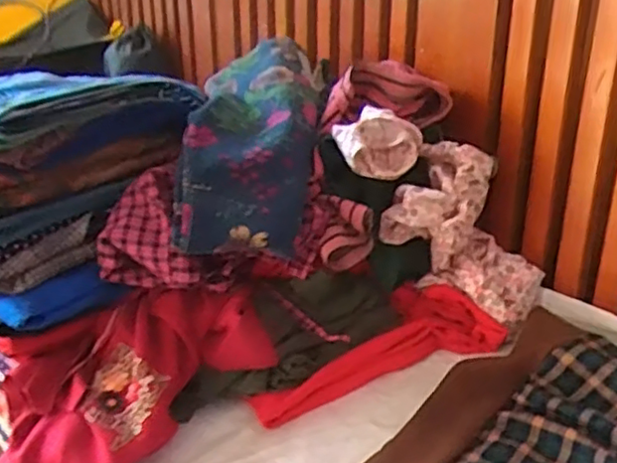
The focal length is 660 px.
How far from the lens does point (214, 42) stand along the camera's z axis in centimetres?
108.5

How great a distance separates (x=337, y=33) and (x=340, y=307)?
386mm

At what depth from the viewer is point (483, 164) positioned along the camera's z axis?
2.187 feet

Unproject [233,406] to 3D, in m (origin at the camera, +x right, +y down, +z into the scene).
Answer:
(-0.073, 0.171, 0.643)

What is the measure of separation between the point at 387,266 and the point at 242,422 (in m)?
0.214

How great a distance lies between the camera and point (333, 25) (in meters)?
0.864

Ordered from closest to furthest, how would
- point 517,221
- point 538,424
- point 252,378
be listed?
1. point 538,424
2. point 252,378
3. point 517,221

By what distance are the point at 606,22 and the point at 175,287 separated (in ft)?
1.541

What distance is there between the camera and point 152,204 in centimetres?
62.3

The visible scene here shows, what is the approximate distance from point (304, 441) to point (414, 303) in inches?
7.66

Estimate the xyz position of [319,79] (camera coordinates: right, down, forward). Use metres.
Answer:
(0.013, -0.184, 0.797)

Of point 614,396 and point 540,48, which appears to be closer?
point 614,396

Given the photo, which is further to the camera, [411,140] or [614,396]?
[411,140]

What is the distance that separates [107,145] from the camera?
67.9cm

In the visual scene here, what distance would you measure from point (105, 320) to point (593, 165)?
50.1cm

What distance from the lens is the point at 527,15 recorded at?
0.656 metres

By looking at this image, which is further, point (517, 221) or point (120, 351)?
point (517, 221)

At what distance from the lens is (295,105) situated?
0.679m

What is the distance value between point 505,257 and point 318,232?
21.7 cm

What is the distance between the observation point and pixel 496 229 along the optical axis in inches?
29.05

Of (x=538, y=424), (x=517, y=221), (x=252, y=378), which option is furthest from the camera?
(x=517, y=221)

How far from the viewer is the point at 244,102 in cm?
71.2

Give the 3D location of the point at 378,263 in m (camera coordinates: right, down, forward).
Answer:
(0.072, 0.034, 0.684)
